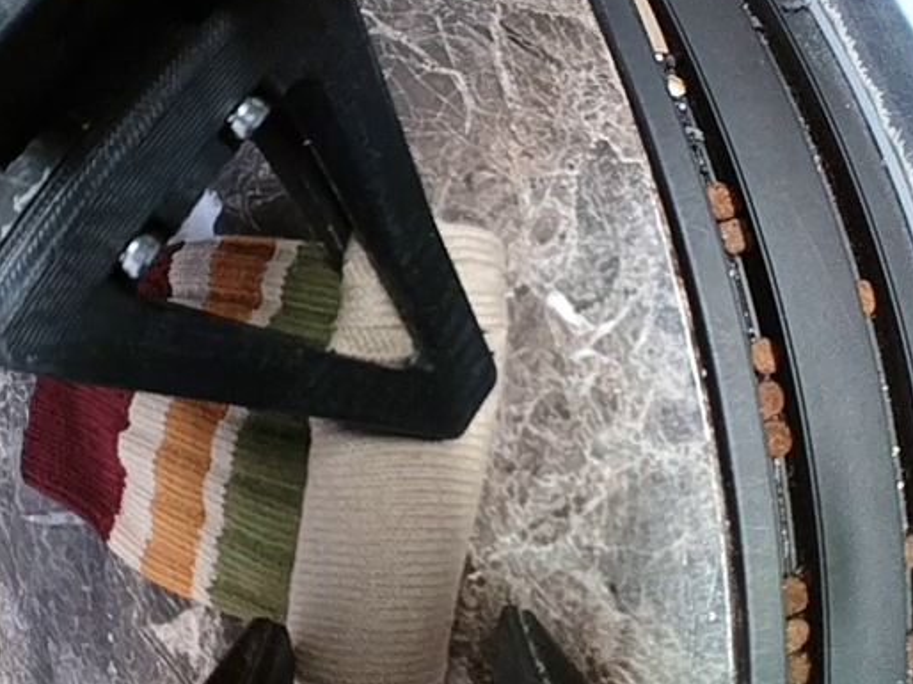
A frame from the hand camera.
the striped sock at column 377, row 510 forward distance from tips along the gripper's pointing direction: 0.017 m
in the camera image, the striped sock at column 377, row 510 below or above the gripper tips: above
